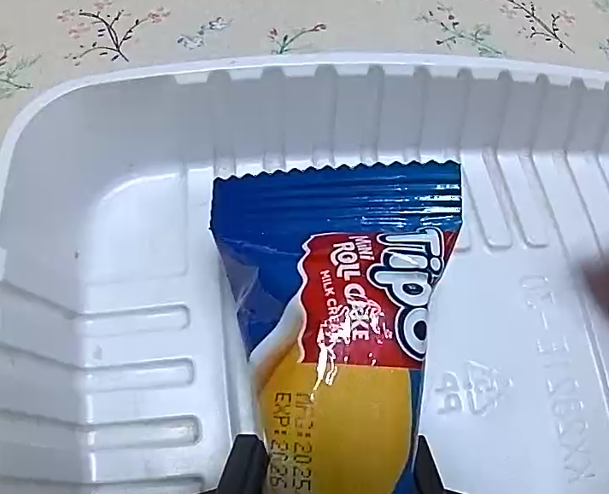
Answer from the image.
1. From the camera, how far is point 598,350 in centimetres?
14.3 cm
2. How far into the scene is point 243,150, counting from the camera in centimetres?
16.2 cm
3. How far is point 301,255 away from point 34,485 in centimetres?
8.2 cm
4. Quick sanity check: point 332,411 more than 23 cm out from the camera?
No
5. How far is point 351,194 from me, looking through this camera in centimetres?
11.2 cm
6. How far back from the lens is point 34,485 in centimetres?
10.2 cm
